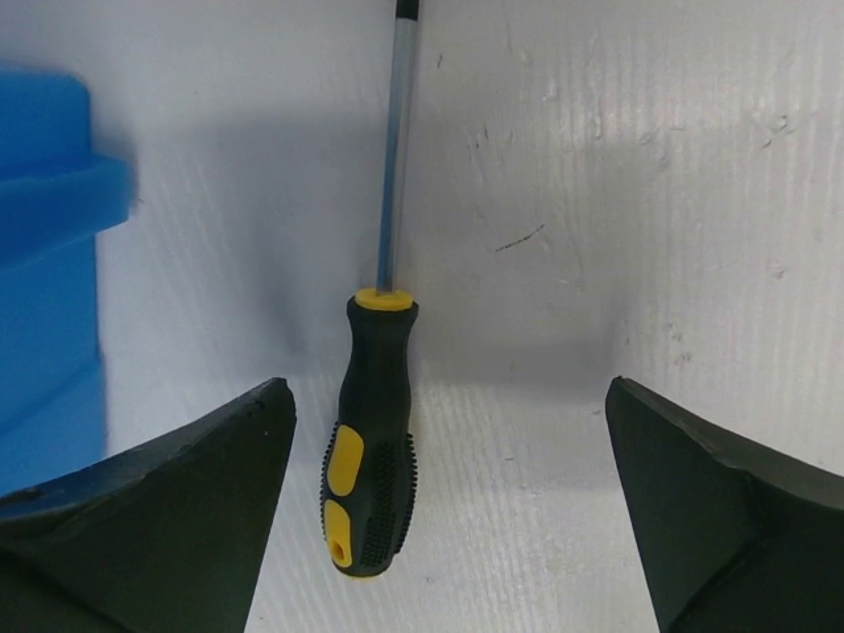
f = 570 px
<question>Please report the left/right offset of the blue bin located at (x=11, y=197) from the gripper. Use a full sentence.</question>
<answer>The lateral offset of the blue bin from the gripper fingertips is 8.2 centimetres left.</answer>
<question>Fingertips to the screwdriver: how far? Use a full sentence.</question>
<answer>The Euclidean distance from the gripper fingertips to the screwdriver is 3.1 centimetres.</answer>
